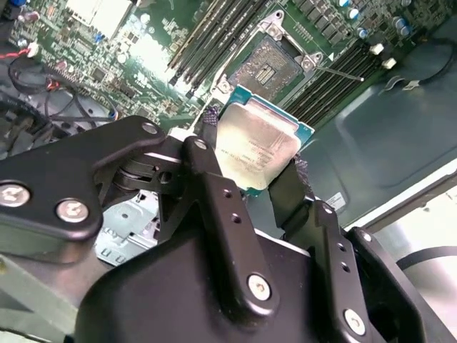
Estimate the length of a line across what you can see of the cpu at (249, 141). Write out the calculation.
Actual size ≈ 4.1 cm
Opposite edges: (217, 122), (286, 164)
Size in the image = √((286 - 217)² + (164 - 122)²) = 81 px
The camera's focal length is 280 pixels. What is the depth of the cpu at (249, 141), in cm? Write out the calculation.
Depth = focal length × actual size / size in the image = 280 × 4.1 / 81 = 14.2 cm
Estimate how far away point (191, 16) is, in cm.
26.1
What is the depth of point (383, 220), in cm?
19.7
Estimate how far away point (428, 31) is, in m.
0.261
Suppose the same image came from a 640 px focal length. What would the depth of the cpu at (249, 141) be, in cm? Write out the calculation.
Depth = focal length × actual size / size in the image = 640 × 4.1 / 81 = 32.4 cm
